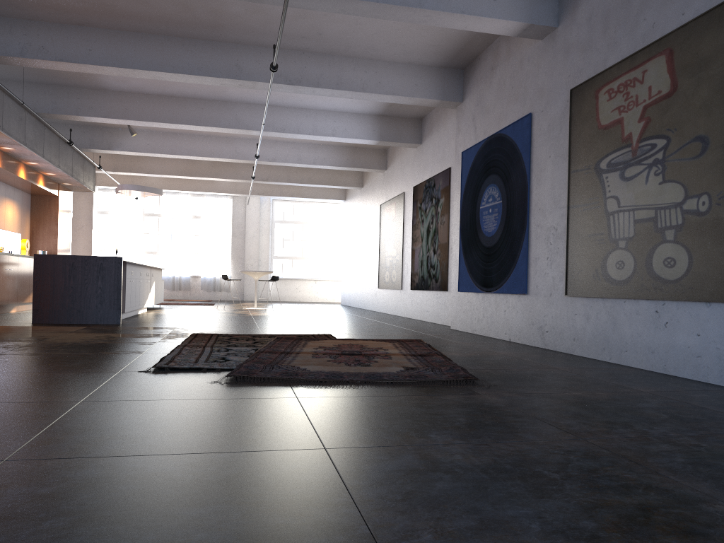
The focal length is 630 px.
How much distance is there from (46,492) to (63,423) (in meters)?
0.98

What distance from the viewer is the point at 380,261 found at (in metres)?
15.6

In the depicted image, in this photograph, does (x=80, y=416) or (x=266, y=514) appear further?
(x=80, y=416)

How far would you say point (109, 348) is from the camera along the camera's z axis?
5.75m

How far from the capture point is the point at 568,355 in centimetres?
617

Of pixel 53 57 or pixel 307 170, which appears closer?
pixel 53 57

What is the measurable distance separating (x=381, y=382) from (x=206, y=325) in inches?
221

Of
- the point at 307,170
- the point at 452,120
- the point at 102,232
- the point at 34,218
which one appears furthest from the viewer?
the point at 102,232

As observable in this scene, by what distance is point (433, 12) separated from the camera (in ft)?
21.2

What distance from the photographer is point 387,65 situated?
30.4ft

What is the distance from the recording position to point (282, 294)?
23.2 meters

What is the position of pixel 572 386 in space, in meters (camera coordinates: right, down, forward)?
(1.22, 0.67, 4.15)

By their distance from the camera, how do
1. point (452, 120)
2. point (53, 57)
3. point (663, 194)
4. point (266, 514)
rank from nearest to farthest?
point (266, 514) < point (663, 194) < point (53, 57) < point (452, 120)

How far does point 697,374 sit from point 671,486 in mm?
2877

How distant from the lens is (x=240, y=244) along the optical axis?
2266 cm

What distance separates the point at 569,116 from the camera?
641cm

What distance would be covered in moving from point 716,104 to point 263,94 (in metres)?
8.27

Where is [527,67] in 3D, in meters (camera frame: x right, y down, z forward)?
(1.65, -2.58, 7.42)

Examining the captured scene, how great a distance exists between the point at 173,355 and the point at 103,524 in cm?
352

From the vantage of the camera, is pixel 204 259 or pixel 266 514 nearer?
pixel 266 514

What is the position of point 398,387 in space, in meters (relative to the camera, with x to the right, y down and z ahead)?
(0.06, 0.64, 3.90)

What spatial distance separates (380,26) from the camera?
8.04 metres

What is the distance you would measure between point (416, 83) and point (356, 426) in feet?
24.7
